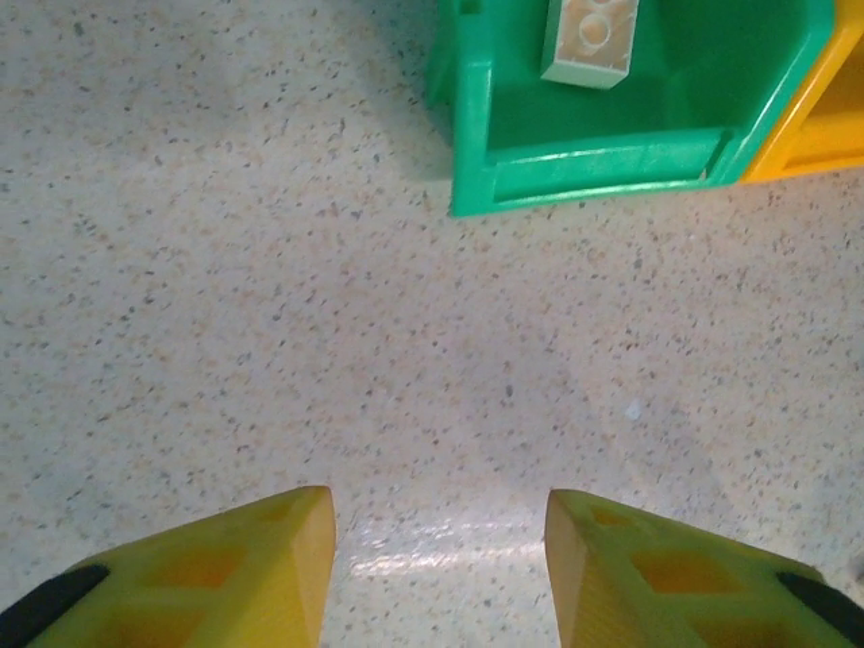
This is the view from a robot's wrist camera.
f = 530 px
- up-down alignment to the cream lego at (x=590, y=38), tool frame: 80 mm up
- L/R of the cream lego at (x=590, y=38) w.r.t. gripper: right
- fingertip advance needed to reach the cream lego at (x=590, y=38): 173 mm
